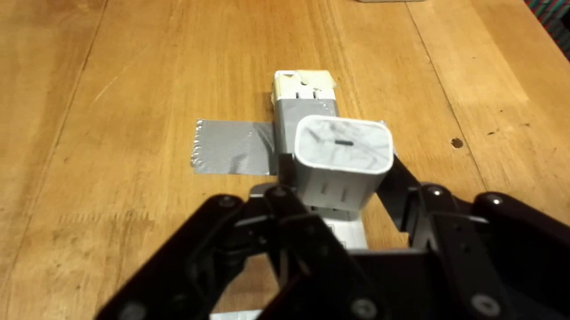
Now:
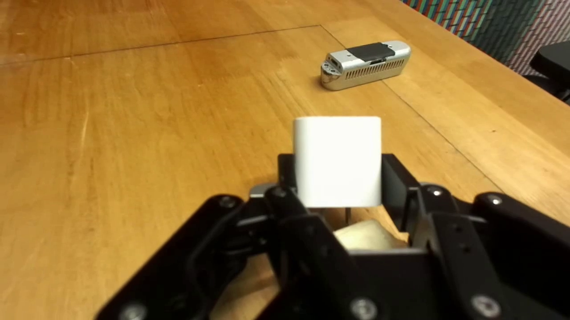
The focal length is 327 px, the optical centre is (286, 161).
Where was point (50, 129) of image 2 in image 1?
out of view
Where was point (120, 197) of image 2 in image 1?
[194, 33]
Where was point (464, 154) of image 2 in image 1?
[435, 65]
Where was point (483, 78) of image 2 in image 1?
[501, 19]
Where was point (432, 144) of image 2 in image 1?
[413, 54]
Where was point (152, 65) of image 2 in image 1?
out of view
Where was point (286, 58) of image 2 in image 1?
out of view
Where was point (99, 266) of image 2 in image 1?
[176, 62]
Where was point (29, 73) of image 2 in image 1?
out of view
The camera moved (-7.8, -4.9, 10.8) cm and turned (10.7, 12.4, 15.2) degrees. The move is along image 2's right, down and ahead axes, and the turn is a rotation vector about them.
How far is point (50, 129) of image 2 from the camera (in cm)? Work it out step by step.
Same point in image 1: out of view, so can't triangulate
Depth ~ 21.4 cm
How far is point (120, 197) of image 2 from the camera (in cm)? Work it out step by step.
Same point in image 1: (194, 33)
Lens distortion: small
Corrected for the turn = (194, 33) rotated by (-10.7, -12.4, -15.2) degrees = (94, 129)
Parallax in y = 129 - 197 = -68 px
Pixels from centre = 129 - 161 = -32 px
Depth = (focal length * move down - pixels from centre * move ahead) / parallax = (327 * (-4.9) - (-32) * 10.8) / (-68) = (-1602.3 - (-345.6)) / (-68) = -1256.7 / (-68) = 18.5 cm
